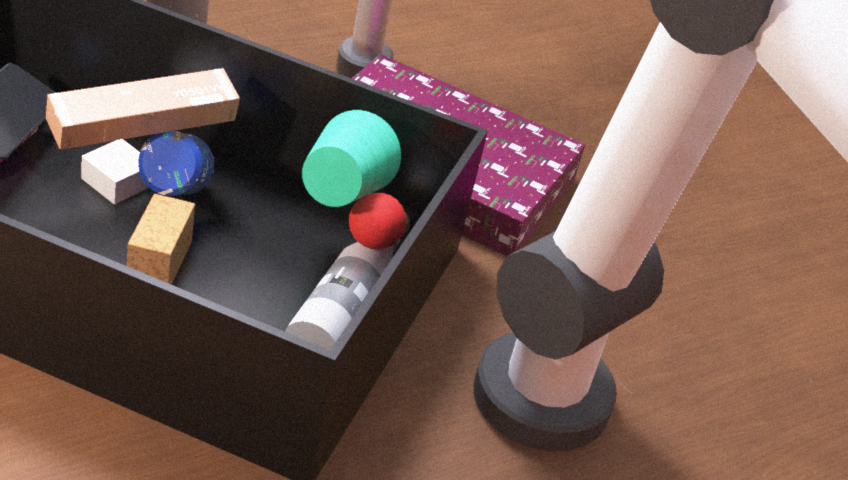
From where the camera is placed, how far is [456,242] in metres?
1.602

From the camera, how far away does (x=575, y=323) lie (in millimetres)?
1302

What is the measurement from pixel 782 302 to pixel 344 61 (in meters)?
0.625

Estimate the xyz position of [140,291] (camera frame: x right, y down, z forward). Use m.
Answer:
(-0.251, 0.046, 1.265)

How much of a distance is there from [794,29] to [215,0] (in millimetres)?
1079

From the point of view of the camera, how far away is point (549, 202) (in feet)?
5.547

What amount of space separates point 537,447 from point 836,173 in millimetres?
707

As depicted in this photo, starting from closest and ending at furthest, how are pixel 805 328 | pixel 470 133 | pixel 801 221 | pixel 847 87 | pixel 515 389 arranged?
pixel 847 87 → pixel 515 389 → pixel 470 133 → pixel 805 328 → pixel 801 221

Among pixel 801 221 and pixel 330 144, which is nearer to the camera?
pixel 330 144

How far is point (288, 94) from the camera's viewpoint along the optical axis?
1.586 m

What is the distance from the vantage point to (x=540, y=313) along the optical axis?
52.46 inches

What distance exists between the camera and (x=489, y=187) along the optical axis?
163.7 cm

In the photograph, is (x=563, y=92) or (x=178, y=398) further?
(x=563, y=92)

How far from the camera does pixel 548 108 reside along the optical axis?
1.885 m

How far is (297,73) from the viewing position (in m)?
1.565

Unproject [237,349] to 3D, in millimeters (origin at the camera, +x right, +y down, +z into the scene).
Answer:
(-164, 97, 1261)

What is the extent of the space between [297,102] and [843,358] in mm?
675
